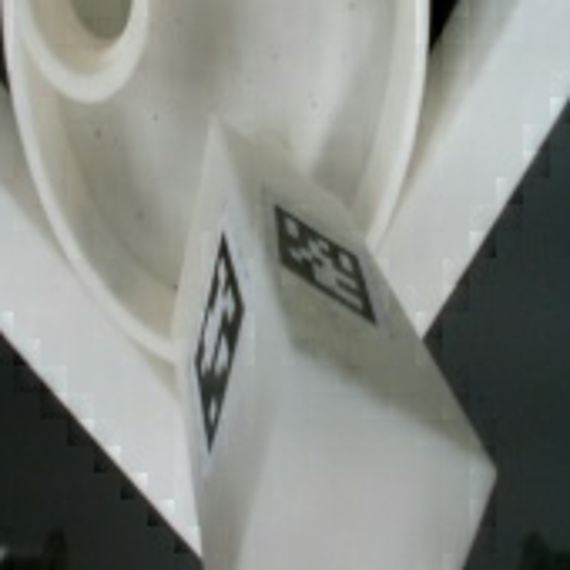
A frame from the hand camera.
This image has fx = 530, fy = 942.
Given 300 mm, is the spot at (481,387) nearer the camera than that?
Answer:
yes
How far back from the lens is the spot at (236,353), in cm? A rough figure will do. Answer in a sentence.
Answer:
From the lens, the spot at (236,353) is about 10 cm away.
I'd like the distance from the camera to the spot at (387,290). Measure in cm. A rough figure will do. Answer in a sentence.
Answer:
The spot at (387,290) is at a depth of 11 cm.
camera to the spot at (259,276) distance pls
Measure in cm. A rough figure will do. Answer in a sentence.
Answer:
The spot at (259,276) appears at a camera distance of 9 cm.
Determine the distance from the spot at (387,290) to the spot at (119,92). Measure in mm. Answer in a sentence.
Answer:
The vector from the spot at (387,290) to the spot at (119,92) has a length of 81 mm.
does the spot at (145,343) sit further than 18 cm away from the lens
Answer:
no
